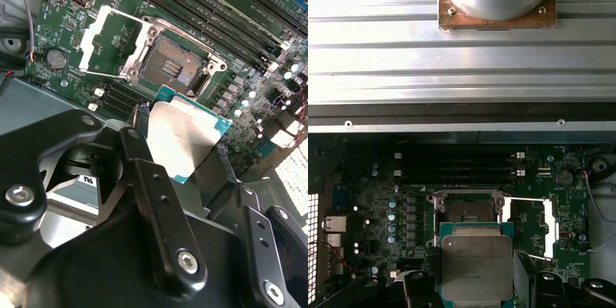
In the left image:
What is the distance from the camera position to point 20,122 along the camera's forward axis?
0.238 meters

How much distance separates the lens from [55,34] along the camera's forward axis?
0.262 metres

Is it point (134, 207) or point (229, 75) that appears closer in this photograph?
point (134, 207)

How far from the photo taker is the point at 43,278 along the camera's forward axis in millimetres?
54

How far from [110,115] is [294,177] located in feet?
0.729

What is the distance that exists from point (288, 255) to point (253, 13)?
23.1cm

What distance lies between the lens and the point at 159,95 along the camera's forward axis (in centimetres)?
14.1

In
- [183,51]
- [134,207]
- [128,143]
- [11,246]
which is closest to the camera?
[11,246]

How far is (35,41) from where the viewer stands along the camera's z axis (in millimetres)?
266

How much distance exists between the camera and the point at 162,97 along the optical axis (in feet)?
0.465

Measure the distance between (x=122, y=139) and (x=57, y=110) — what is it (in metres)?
0.203

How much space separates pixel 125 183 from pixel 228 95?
0.740 ft

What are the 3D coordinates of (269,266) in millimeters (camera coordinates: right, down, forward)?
(35, 34, 76)

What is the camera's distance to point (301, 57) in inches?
10.36

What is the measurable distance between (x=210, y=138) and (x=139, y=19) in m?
0.166

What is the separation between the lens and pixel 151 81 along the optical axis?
283 millimetres

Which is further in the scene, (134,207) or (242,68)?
(242,68)

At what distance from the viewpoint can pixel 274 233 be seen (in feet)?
0.355

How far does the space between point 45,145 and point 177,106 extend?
0.079 metres

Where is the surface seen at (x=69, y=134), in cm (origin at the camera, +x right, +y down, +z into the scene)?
(-3.0, -0.7, 9.2)

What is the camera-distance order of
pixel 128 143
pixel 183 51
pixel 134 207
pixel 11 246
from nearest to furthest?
pixel 11 246
pixel 134 207
pixel 128 143
pixel 183 51

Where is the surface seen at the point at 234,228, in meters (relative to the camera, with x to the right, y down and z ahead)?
(0.032, 0.029, 0.100)
